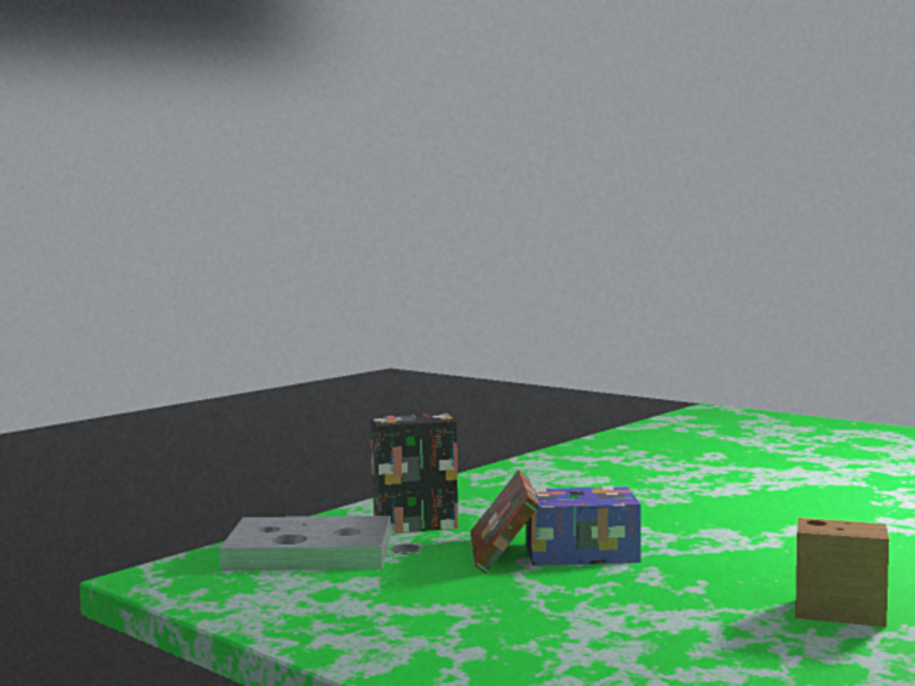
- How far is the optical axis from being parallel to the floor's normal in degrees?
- 83°
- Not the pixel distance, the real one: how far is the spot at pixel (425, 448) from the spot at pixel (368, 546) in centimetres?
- 13.2 cm
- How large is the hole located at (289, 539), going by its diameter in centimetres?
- 3.1 cm
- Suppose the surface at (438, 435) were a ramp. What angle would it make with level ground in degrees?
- 90°
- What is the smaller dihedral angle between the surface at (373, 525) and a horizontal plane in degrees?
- 0°
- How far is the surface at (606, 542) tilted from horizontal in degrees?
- 90°
